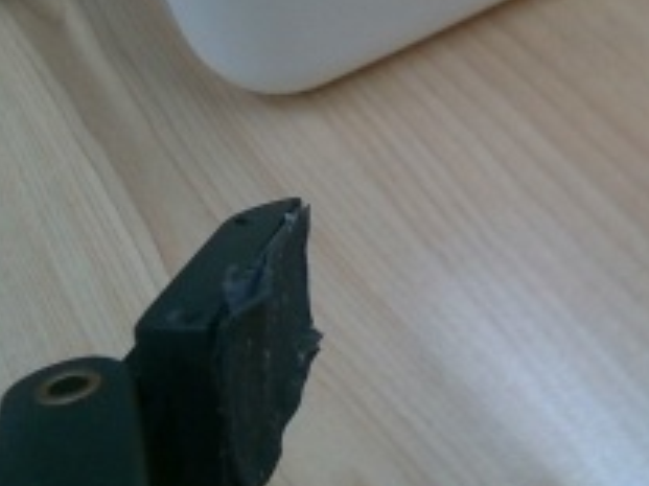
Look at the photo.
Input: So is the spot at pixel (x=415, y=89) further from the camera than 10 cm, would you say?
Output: Yes
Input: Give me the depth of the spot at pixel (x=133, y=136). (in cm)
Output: 24.4
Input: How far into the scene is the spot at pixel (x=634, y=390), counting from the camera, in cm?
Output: 17.0
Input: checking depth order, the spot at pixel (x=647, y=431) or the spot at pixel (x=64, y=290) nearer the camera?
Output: spot at pixel (x=647, y=431)
